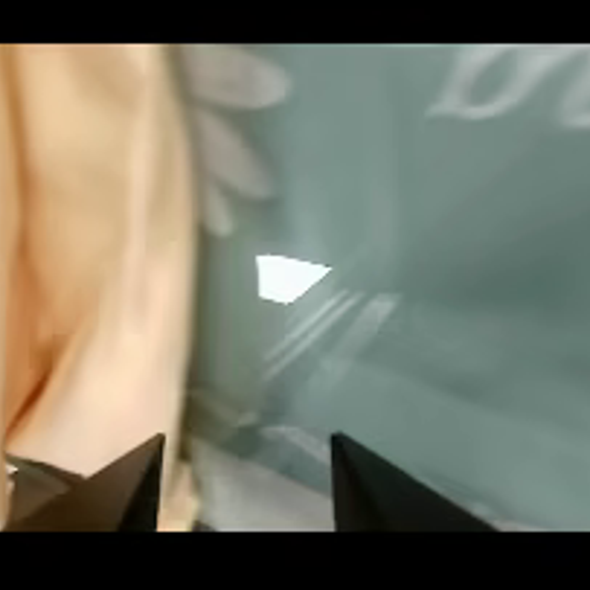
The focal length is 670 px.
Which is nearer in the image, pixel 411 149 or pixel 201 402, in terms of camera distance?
pixel 411 149

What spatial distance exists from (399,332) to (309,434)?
57mm

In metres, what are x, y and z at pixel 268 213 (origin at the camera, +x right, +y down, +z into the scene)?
(-0.007, -0.021, 0.173)

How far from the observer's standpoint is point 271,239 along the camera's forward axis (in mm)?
177

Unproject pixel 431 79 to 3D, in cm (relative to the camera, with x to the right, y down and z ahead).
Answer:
(2.6, -4.1, 13.3)

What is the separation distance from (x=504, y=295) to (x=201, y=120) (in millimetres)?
85

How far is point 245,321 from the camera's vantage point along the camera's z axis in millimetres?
199

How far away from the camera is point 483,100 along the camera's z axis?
0.130 meters

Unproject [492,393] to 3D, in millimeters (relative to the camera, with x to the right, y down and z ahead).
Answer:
(47, 23, 161)

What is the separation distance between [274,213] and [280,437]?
0.268ft

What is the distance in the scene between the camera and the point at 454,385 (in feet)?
0.544

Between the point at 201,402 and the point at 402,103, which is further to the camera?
the point at 201,402

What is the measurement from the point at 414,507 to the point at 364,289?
5.3 centimetres

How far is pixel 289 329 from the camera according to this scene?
0.190 metres

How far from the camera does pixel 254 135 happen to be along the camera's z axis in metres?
0.164

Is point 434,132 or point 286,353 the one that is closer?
point 434,132

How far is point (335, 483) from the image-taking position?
188mm

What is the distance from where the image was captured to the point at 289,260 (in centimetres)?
17.7

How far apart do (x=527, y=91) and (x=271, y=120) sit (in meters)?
0.058

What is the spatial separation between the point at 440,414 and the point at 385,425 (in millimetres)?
19

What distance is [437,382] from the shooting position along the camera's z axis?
0.169 meters
